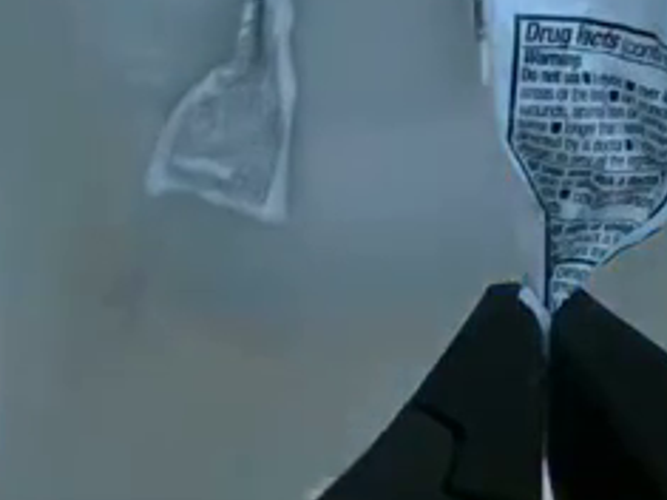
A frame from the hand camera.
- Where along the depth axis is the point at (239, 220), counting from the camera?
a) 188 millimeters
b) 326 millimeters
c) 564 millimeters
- a)
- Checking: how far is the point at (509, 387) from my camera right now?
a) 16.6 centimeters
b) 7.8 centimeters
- b)
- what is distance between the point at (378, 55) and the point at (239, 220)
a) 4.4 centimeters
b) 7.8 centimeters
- a)
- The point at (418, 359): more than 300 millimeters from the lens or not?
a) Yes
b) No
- b)
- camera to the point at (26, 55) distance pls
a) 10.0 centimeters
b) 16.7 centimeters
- b)
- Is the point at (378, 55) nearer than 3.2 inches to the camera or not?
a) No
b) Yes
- a)
